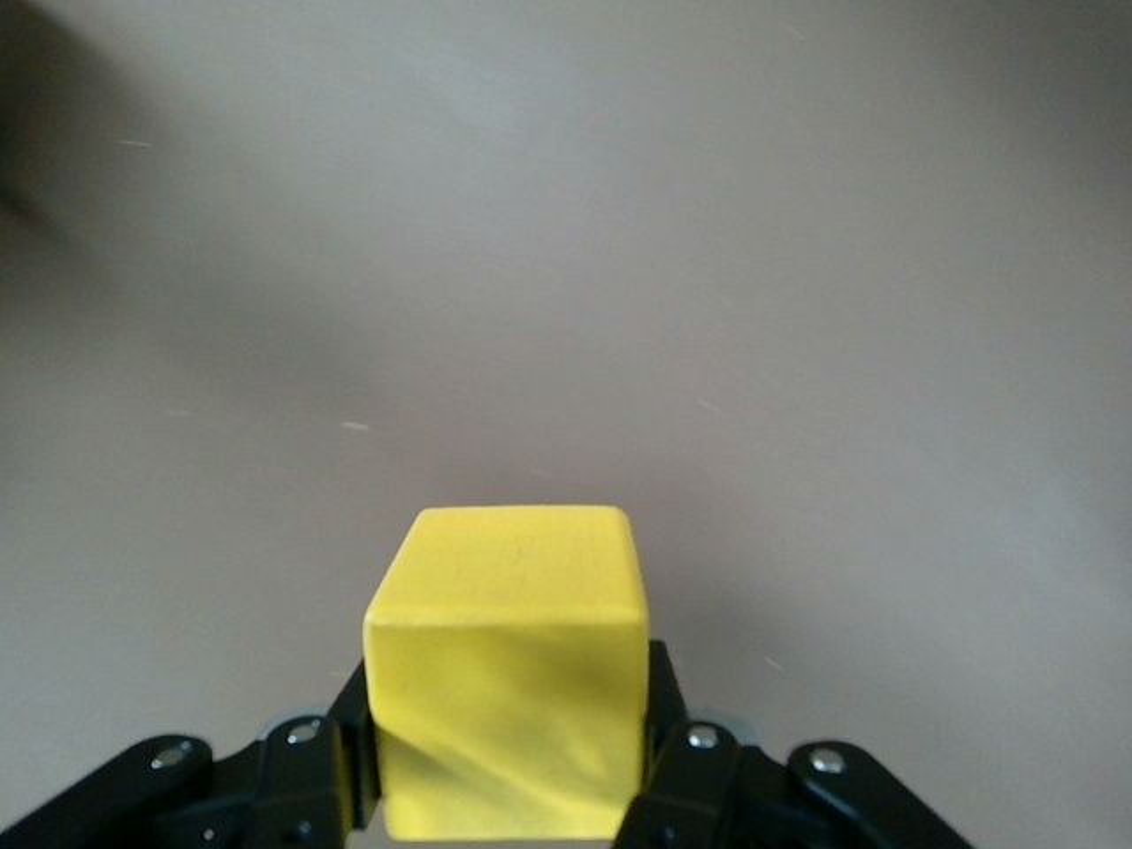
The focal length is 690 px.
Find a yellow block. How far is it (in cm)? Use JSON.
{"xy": [504, 637], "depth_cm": 12.1}
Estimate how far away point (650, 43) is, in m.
0.337
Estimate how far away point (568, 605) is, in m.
0.125
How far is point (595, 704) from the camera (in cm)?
12.4
